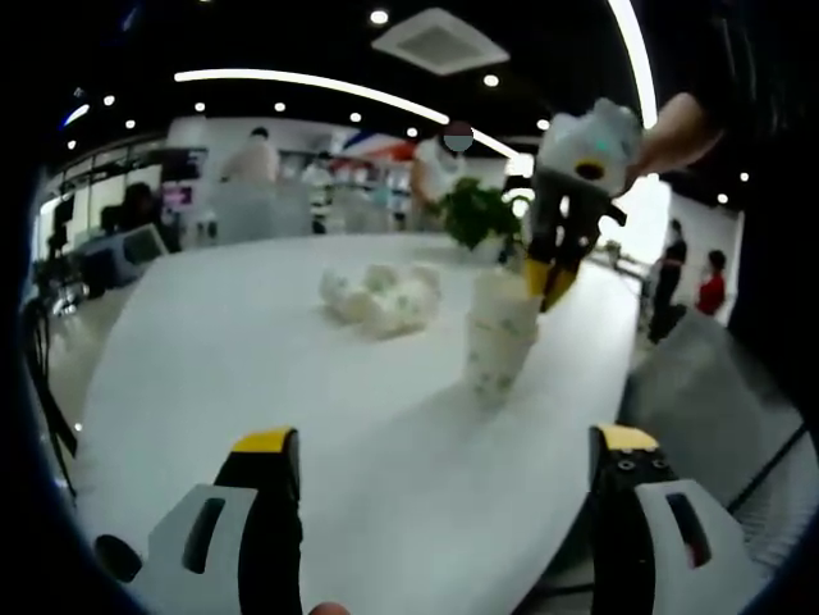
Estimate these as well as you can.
Q1. If objects were handed over in order from the top of the image to the bottom, which of the potted plant or the paper cup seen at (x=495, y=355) would be handed over first?
A1. The potted plant

Q2. In a Cartesian frame with y pointing up over the image, would subtracting the y of the potted plant from the y of the paper cup give a negative or positive number?
A2. Negative

